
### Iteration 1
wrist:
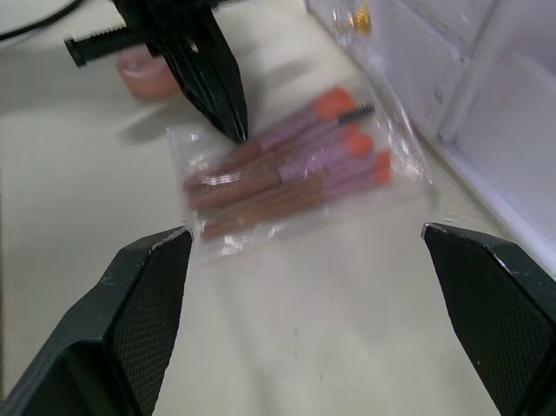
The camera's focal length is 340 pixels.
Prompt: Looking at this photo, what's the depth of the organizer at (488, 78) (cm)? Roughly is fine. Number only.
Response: 13

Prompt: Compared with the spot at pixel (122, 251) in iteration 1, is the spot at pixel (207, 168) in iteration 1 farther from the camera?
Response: Yes


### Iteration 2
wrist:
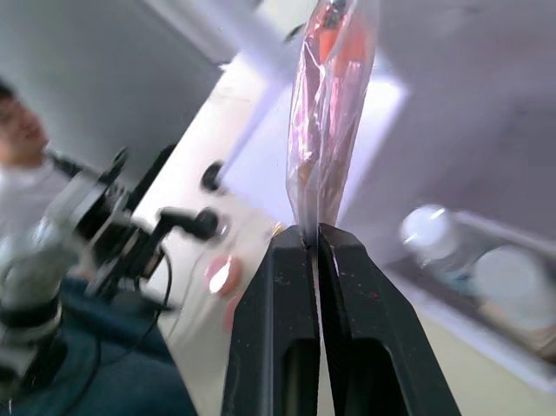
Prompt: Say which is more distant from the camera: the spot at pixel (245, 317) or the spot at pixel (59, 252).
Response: spot at pixel (59, 252)

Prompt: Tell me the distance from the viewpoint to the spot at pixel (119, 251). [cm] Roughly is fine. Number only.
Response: 33

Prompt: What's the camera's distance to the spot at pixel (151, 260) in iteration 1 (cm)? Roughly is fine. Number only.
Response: 7

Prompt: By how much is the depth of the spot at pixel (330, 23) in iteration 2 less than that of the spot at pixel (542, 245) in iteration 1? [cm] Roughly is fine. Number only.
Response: 4

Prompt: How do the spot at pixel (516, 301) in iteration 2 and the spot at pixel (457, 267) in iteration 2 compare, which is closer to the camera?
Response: spot at pixel (516, 301) in iteration 2

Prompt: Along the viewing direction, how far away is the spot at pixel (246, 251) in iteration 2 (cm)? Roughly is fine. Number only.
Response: 45

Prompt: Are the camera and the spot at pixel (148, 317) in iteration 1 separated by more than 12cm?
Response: No

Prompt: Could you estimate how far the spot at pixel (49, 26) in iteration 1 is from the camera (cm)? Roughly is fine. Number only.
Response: 27

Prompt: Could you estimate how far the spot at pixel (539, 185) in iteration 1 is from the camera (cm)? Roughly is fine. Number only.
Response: 13

